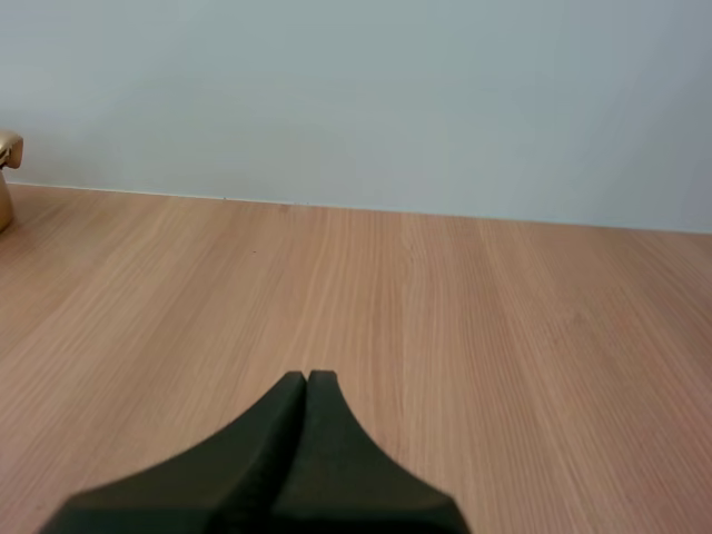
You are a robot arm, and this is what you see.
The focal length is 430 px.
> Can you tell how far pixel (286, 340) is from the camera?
approx. 0.314 metres
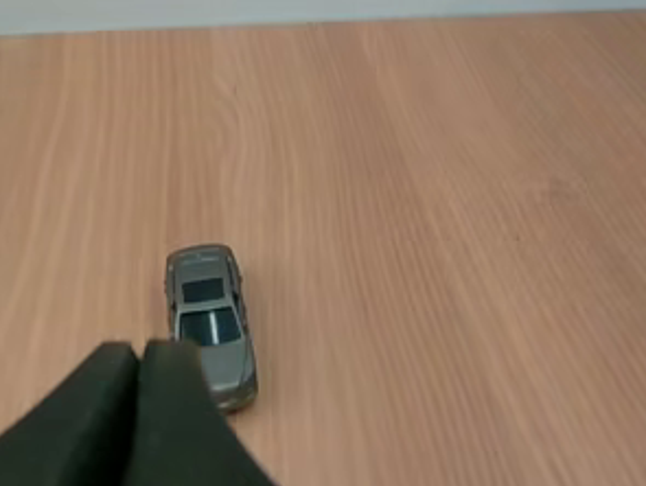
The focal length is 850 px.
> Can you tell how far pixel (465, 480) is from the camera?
approx. 0.263 metres
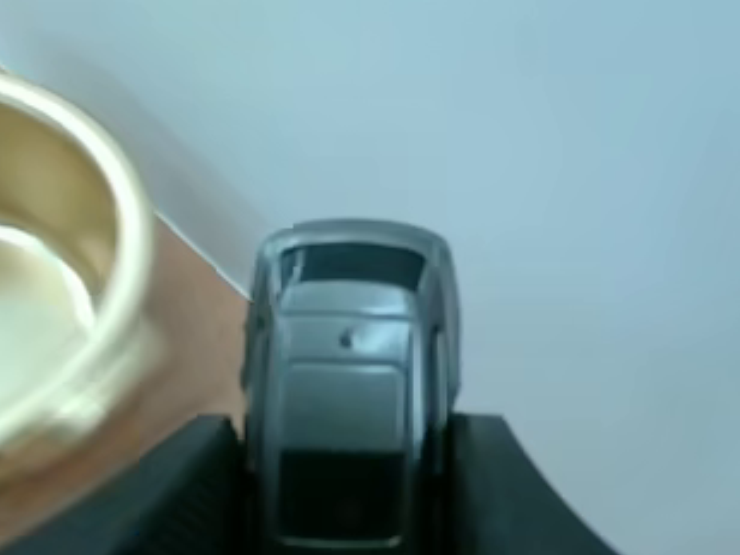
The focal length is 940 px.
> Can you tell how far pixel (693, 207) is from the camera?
approx. 0.204 metres
